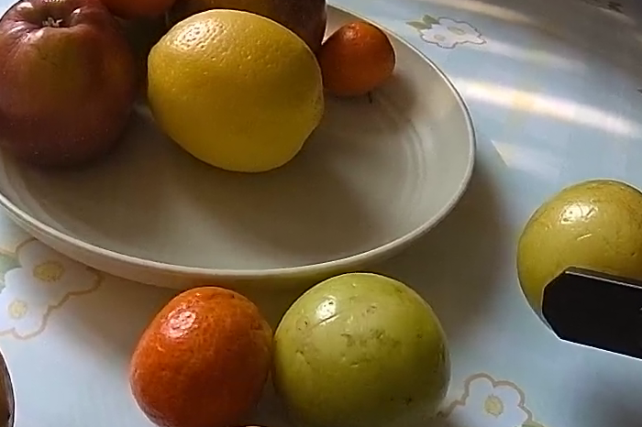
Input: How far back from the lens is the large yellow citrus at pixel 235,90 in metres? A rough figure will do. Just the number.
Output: 0.21
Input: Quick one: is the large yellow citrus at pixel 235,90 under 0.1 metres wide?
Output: Yes.
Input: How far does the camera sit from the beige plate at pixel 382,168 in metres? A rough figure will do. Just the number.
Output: 0.26
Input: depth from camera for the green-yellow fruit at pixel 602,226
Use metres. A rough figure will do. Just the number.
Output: 0.16
